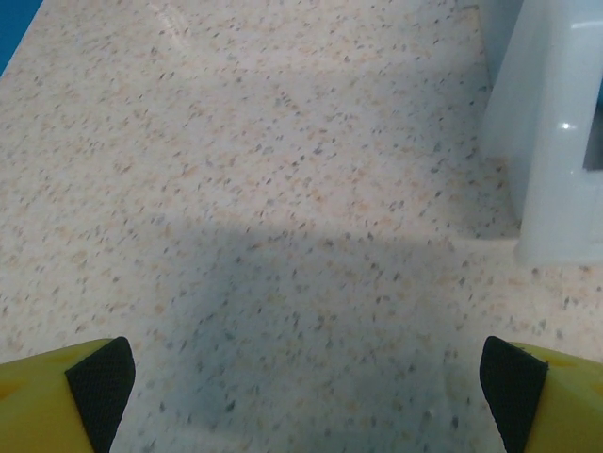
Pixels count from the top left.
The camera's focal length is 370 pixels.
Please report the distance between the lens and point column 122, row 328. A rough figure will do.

16 cm

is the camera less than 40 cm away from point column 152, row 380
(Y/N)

Y

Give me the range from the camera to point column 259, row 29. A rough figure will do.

22 cm

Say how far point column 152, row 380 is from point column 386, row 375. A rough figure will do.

9 cm

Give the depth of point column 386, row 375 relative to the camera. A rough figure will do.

13 cm

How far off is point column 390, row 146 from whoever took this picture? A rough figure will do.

17 cm

